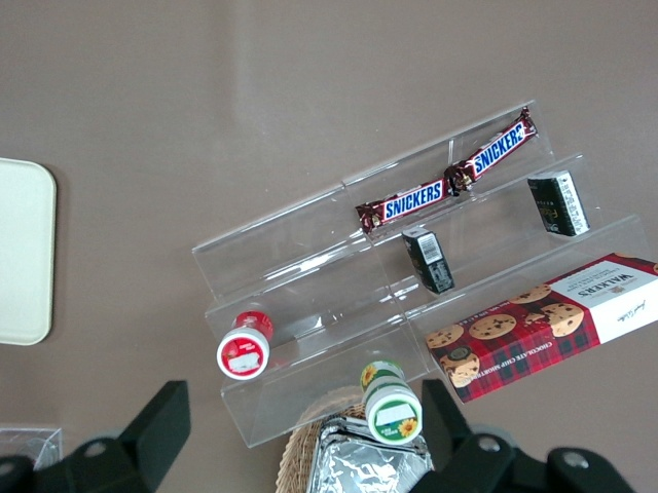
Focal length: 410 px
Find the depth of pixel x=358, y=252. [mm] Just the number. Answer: 588
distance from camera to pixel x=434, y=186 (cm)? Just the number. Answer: 50.7
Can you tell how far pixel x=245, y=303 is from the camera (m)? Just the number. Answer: 0.566
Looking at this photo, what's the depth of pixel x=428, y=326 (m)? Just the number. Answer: 0.463
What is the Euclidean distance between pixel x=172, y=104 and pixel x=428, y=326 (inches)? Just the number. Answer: 17.2
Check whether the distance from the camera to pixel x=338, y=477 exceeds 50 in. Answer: no
